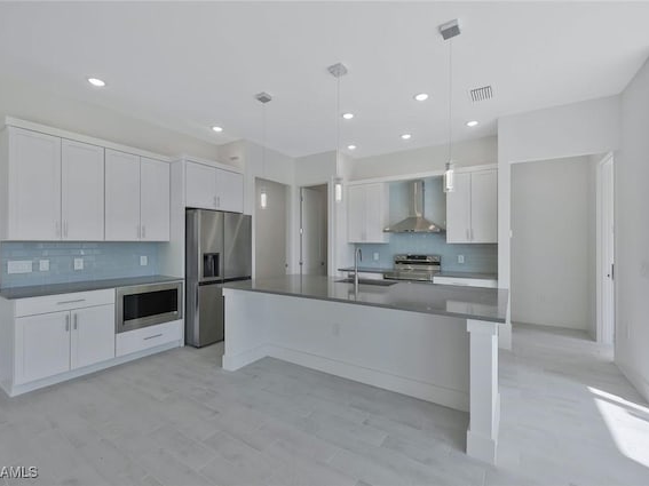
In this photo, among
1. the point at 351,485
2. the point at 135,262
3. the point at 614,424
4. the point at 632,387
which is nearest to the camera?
the point at 351,485

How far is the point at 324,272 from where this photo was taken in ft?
19.2

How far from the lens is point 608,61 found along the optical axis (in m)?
2.56

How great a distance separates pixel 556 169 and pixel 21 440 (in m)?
6.39

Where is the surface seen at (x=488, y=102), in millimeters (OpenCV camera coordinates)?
(1735, -1493, 3303)

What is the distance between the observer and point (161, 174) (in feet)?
12.7

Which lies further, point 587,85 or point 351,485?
point 587,85

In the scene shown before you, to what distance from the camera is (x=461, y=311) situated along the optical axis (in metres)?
1.83

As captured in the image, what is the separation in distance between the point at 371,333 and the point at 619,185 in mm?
2898

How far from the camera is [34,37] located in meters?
2.25

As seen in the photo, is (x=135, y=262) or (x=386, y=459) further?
(x=135, y=262)

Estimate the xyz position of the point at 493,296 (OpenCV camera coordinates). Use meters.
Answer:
(1.25, 0.40, 2.30)

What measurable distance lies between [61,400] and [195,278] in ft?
5.38

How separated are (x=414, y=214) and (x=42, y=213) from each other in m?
4.50

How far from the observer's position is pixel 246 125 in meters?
3.98

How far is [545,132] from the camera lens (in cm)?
349

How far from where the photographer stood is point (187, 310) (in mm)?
3894

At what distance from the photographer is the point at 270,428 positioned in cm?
215

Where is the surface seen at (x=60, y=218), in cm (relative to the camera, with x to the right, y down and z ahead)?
(-255, -23, 301)

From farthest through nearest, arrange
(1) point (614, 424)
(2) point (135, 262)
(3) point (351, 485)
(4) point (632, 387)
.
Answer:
(2) point (135, 262)
(4) point (632, 387)
(1) point (614, 424)
(3) point (351, 485)

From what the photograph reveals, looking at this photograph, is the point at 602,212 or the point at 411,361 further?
the point at 602,212

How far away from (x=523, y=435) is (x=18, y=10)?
4283 mm

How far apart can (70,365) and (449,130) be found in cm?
496
